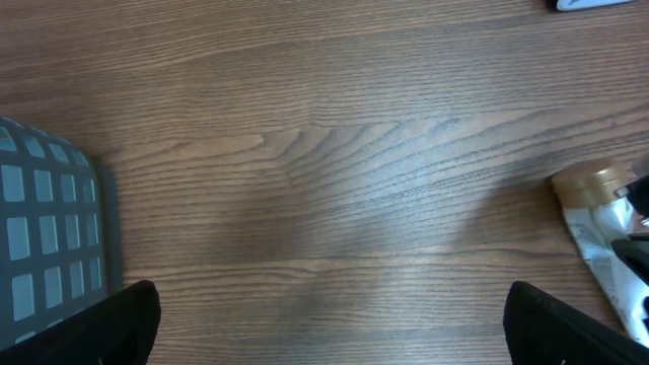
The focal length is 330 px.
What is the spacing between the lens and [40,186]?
0.738ft

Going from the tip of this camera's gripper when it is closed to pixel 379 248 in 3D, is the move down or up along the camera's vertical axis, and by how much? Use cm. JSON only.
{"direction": "down", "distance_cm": 2.7}

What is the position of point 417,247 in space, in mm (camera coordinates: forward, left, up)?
(305, -84, -59)

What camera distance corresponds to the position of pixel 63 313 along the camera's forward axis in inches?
9.04

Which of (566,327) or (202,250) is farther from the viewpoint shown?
(202,250)

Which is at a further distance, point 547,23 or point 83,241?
point 547,23

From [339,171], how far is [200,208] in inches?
5.52

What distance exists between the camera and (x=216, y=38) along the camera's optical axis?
332 mm

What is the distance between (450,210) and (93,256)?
1.025 feet

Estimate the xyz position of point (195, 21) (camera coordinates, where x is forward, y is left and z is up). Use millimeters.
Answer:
(334, 134, 166)

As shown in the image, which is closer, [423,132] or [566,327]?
[566,327]

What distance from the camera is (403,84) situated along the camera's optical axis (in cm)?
31.5

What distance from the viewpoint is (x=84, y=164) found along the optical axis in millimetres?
280

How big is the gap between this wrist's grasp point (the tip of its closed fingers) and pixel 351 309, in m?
0.228

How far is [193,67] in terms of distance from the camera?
0.331 meters

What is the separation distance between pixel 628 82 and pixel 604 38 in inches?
1.84

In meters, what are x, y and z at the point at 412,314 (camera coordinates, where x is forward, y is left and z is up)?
(0.302, -0.079, -0.121)

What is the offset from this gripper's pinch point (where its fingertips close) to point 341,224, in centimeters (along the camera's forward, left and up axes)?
(21.6, -1.5, -0.5)

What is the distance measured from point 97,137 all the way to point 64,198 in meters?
0.111

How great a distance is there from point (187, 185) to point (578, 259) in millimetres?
373

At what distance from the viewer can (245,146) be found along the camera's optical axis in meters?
0.322

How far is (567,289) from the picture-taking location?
294 mm

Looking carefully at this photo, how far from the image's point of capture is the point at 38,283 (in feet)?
0.699

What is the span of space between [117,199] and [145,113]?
0.091 metres

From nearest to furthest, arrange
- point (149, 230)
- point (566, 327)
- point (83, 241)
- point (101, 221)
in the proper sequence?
point (566, 327) → point (83, 241) → point (101, 221) → point (149, 230)

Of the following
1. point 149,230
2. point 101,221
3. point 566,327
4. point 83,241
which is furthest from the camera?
point 149,230

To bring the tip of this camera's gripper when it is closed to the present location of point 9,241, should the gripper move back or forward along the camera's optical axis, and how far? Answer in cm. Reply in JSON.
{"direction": "forward", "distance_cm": 10.1}
